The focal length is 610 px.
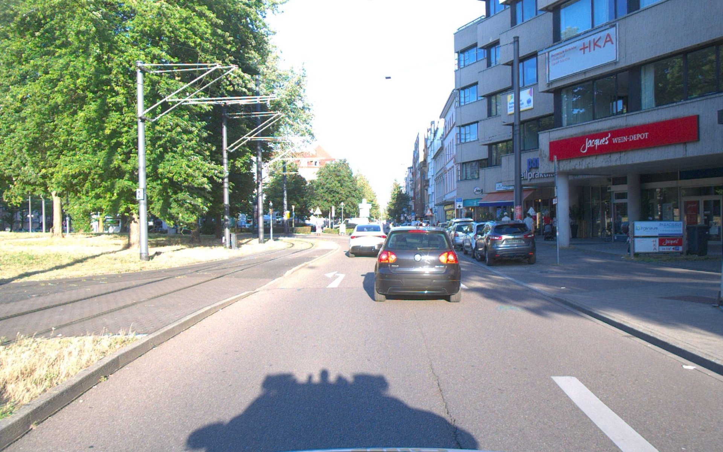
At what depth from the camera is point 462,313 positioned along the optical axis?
1079 cm

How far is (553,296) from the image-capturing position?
12951mm

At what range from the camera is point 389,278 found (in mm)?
11311

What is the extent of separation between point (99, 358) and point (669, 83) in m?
30.9

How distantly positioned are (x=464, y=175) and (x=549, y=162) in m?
38.5

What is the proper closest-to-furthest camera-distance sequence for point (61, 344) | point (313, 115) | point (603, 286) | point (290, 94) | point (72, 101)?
point (61, 344), point (603, 286), point (72, 101), point (290, 94), point (313, 115)

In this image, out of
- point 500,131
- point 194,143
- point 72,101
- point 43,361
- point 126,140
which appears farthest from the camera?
point 500,131

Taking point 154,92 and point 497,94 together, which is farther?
point 497,94

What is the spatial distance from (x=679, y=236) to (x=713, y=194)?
907 cm

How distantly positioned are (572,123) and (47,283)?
24130 mm

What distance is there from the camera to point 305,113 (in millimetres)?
65433

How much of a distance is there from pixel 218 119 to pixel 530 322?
1279 inches

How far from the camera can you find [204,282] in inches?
634

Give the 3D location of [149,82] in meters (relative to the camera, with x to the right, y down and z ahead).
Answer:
(-8.85, -5.40, 24.68)

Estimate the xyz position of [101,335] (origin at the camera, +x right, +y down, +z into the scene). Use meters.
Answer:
(-3.54, 1.43, 8.09)

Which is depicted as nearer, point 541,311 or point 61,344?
point 61,344

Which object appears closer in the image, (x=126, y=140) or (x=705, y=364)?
(x=705, y=364)

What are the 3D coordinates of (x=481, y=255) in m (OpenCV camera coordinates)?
(4.71, 1.33, 25.17)

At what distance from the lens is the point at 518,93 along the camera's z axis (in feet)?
117

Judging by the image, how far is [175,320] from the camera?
29.9ft

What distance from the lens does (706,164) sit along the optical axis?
26830 millimetres

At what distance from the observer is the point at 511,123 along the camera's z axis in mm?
40360

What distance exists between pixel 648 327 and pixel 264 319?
587cm
